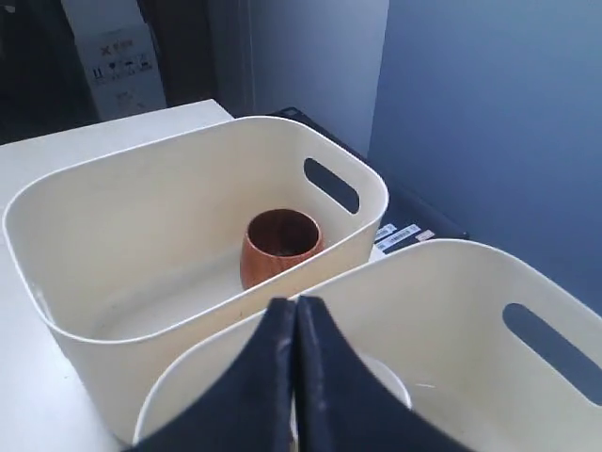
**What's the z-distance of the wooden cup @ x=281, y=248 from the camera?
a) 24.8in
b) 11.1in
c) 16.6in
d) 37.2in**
c

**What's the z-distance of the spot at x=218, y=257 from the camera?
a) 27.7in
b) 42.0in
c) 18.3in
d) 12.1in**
c

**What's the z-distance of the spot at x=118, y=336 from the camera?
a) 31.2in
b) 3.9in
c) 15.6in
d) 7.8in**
c

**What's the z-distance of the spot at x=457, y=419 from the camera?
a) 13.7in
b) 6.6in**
a

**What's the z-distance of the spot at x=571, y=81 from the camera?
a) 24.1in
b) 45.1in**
a

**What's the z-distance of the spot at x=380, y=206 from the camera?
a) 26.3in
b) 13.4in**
b

